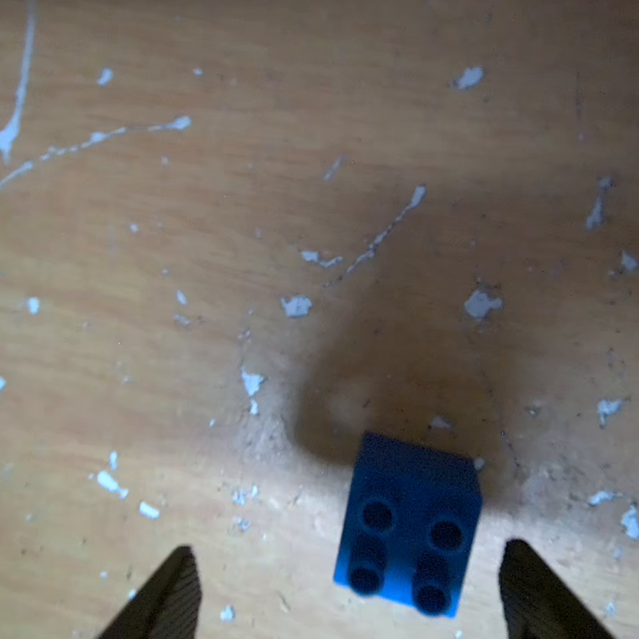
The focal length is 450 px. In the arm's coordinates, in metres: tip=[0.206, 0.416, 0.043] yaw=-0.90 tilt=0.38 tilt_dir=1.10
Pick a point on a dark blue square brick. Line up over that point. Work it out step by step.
Dark blue square brick: pixel (412, 514)
Spot straight below the gripper: (349, 533)
Offset right in the picture ≈ 0.015 m
Offset up in the picture ≈ 0.005 m
Picture right, in the arm's axes = (cos(yaw), sin(yaw)) = (cos(-0.90), sin(-0.90)) = (0.622, -0.783)
Picture up, in the arm's axes = (-sin(yaw), cos(yaw)) = (0.783, 0.622)
Move = offset right × picture right + offset up × picture up = 0.015 × (0.622, -0.783) + 0.005 × (0.783, 0.622) = (0.013, -0.009) m
Goal = tip + move = (0.206, 0.416) + (0.013, -0.009) = (0.219, 0.407) m
Distance to move = √(0.013² + (-0.009)²) = 0.016 m
Already lined up (within 0.02 m)? 0.016 < 0.02, so yes
